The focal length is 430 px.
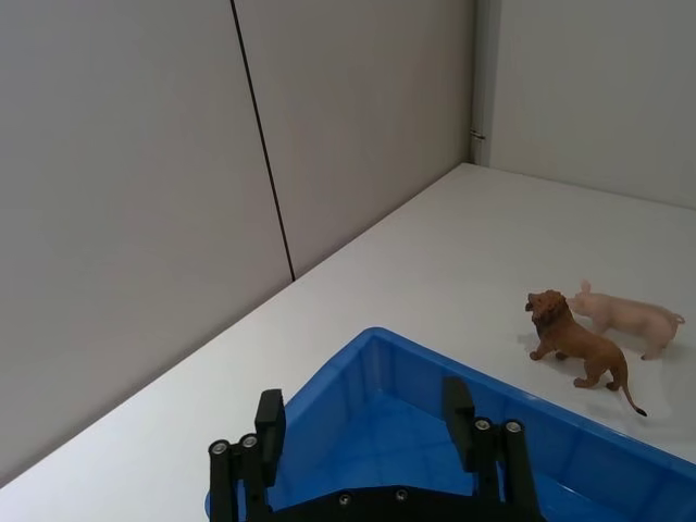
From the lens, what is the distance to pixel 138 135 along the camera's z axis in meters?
0.339

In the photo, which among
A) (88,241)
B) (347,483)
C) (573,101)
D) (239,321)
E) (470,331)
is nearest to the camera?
(347,483)

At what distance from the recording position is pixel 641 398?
346 mm

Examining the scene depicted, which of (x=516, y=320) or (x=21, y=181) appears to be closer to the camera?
(x=21, y=181)

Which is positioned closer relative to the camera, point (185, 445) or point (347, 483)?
point (347, 483)

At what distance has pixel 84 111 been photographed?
0.306 metres

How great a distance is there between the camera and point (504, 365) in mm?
389

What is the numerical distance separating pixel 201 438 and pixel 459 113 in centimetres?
61.3

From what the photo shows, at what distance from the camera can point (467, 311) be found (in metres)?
0.457

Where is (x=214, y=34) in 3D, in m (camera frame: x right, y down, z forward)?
(-0.116, -0.189, 0.364)

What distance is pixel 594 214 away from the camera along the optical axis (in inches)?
23.15

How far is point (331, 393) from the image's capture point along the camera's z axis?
0.303m

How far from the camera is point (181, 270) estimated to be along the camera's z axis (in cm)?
40.2

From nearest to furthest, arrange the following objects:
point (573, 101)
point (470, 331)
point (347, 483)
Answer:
point (347, 483), point (470, 331), point (573, 101)

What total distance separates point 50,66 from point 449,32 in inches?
20.62

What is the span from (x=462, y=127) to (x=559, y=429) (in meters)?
0.578

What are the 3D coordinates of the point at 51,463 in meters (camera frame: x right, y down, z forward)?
(-0.236, 0.165, 0.336)

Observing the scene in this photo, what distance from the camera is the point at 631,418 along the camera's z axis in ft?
1.087

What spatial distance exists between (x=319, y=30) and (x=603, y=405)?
441 mm

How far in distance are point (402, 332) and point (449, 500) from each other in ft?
1.058

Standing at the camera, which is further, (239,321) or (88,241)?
(239,321)

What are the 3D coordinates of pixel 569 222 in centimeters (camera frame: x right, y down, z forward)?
(30.1, -4.4, 58.4)

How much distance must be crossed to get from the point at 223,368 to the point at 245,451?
28.1cm
